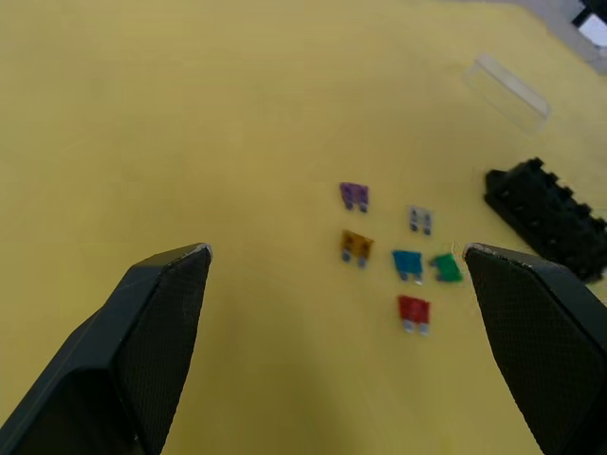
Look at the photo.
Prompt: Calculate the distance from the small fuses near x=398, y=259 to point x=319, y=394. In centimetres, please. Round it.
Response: 10 centimetres

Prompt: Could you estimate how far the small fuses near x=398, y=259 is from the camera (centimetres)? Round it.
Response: 21 centimetres

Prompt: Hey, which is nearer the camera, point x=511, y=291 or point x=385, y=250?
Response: point x=511, y=291

